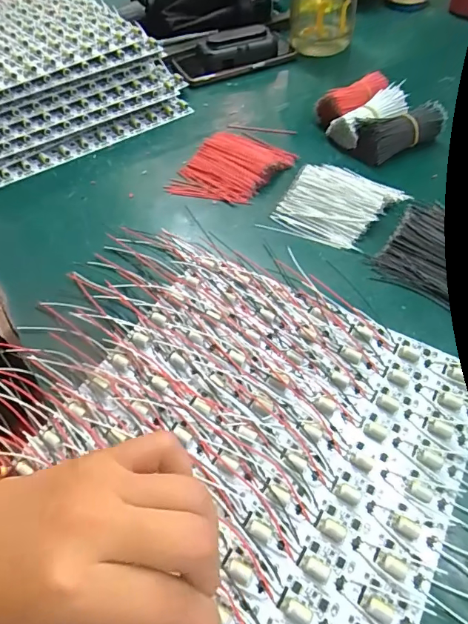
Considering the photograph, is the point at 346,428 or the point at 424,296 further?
the point at 424,296

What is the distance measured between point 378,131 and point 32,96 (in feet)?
1.20

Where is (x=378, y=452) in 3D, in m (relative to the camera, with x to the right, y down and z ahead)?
(0.092, 0.089, 0.278)

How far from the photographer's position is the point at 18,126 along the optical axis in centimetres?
46.9

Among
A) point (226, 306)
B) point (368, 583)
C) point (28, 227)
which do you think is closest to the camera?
point (368, 583)

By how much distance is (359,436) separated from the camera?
0.28 meters

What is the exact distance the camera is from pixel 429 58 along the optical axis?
57.3cm

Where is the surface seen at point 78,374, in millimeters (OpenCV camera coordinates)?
(-111, 45, 312)

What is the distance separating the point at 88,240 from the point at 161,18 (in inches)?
16.16

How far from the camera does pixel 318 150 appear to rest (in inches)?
18.96

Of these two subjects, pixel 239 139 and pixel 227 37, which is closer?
pixel 239 139

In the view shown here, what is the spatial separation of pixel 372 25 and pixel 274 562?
69.4 centimetres

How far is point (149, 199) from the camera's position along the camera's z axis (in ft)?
1.45

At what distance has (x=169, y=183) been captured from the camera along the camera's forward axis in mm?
452

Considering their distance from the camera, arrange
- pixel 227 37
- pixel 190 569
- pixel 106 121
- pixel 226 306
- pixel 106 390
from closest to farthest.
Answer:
pixel 190 569 < pixel 106 390 < pixel 226 306 < pixel 106 121 < pixel 227 37

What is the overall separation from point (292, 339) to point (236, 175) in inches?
7.85

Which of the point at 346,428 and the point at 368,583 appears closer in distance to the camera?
the point at 368,583

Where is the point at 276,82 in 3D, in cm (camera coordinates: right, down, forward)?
(5.7, -30.5, 58.5)

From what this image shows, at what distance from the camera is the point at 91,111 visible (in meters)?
0.50

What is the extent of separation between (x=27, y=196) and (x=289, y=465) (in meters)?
0.38

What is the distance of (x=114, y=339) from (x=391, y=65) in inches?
20.17

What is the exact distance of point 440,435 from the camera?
0.28 metres

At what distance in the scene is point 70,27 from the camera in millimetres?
534
